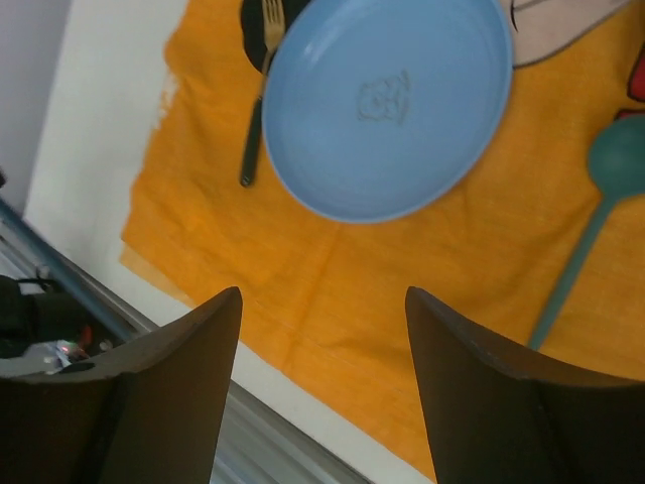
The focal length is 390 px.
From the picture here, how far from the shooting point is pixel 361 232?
32.0 centimetres

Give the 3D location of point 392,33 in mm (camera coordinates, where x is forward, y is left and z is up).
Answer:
(314, -56, 172)

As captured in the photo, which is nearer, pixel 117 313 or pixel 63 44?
pixel 117 313

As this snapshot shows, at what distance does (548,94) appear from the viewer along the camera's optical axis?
0.25 metres

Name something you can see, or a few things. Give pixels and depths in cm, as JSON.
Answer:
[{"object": "placemat", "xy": [484, 262], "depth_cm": 27.1}, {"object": "spoon", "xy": [617, 151], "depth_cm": 22.4}, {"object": "plate", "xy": [388, 106], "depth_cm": 31.2}]

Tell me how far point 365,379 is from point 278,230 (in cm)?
15.2

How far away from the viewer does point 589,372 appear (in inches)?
2.84

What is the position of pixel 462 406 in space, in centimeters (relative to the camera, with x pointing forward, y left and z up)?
(8.8, -3.1, -3.6)

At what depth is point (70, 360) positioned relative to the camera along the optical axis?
1.783 feet

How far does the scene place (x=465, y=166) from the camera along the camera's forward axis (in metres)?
0.26

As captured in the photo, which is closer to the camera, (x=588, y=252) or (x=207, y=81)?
(x=588, y=252)

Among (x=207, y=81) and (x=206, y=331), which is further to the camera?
(x=207, y=81)

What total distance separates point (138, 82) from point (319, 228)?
1.108 feet

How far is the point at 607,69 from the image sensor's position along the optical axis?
238 mm

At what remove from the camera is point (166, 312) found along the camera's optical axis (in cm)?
44.7

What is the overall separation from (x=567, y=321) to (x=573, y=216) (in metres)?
0.07

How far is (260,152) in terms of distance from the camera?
1.255 ft

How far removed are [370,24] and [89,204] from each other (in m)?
0.44
